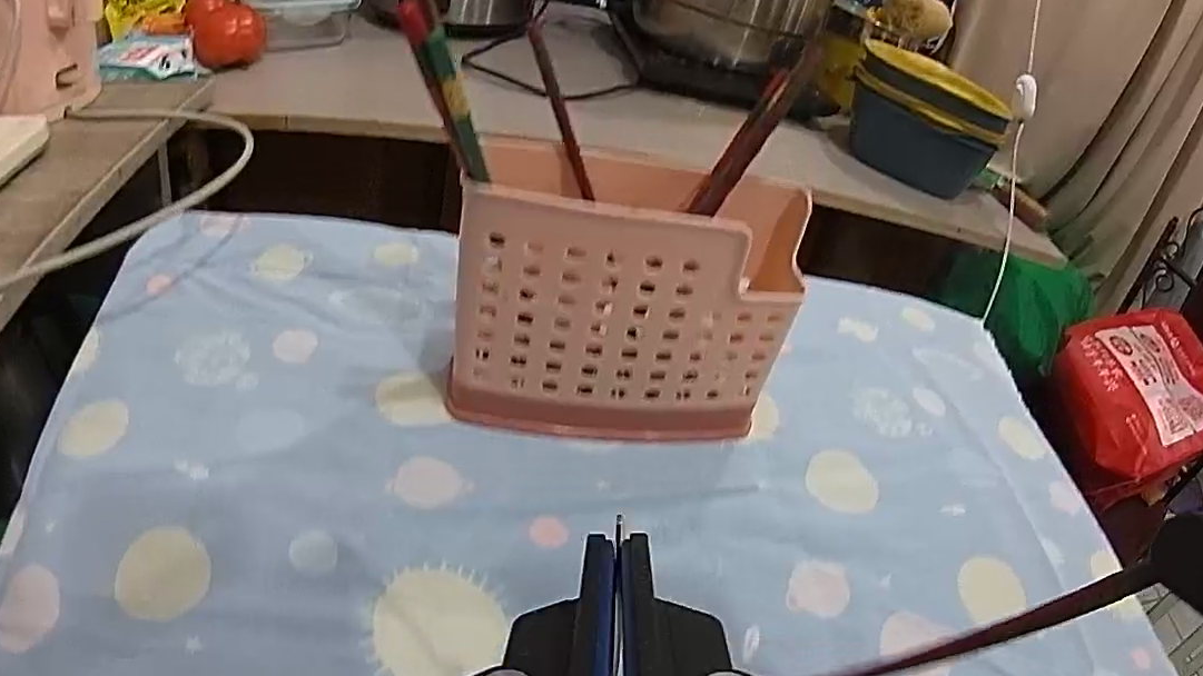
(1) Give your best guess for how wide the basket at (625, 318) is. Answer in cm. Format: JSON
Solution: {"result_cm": 17.8}
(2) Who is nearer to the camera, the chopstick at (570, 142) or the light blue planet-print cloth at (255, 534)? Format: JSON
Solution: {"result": "light blue planet-print cloth"}
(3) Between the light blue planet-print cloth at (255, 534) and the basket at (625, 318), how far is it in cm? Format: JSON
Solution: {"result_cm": 21.5}
